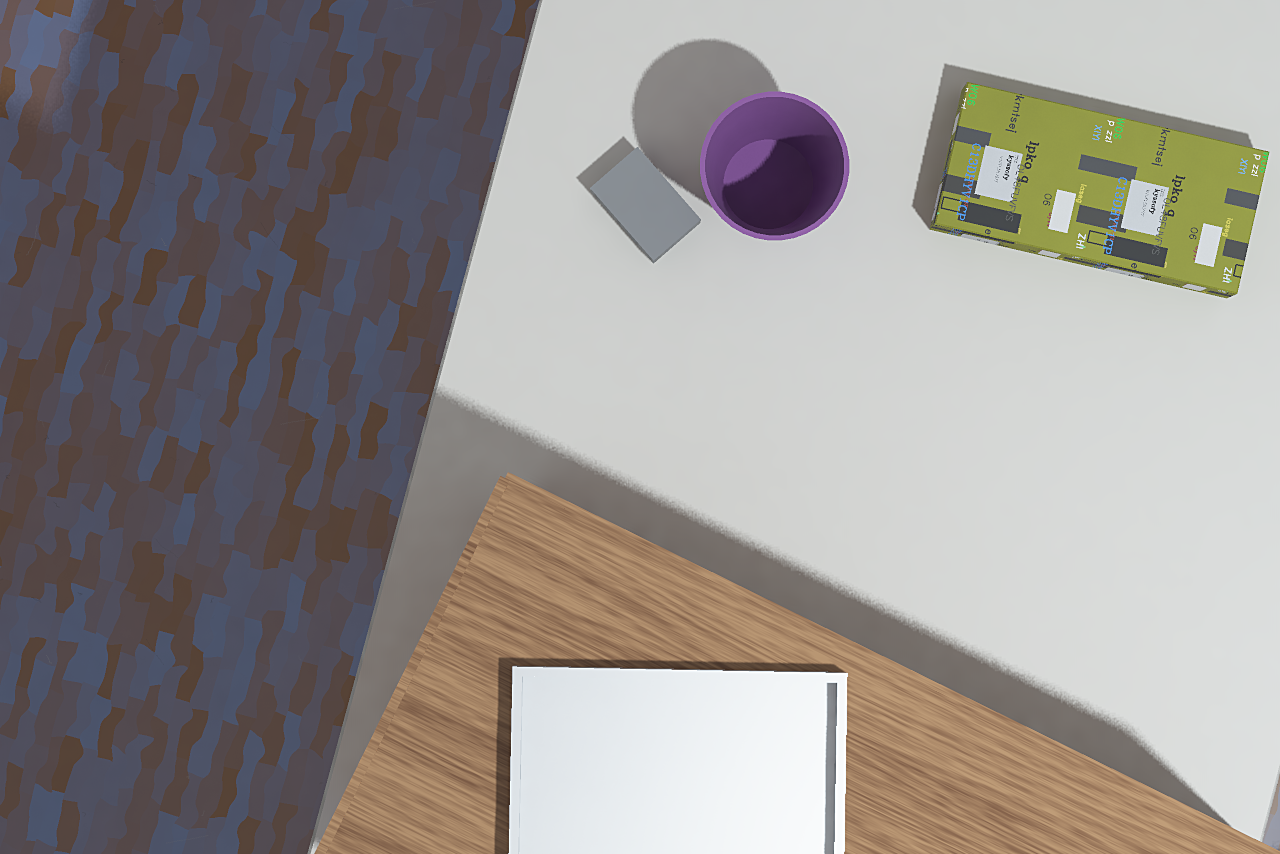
**Question:** how much further back is the cup located at [774, 166] compared to the spot at pixel [533, 725]
Measure in m.
**Answer:** 0.32 m

**Question:** Please determine how far apart the cup located at [774, 166] and the block located at [645, 205] are. Measure in m.
**Answer:** 0.08 m

**Question:** Check whether the distance from the camera to the spot at pixel [832, 151] exceeds 1 m. (yes/no)
**Answer:** yes

**Question:** camera distance: the spot at pixel [1100, 659] less than the spot at pixel [39, 548]? (yes/no)
**Answer:** yes

**Question:** For this image, determine the depth of the block located at [645, 205]. Measure in m.
**Answer:** 2.02 m

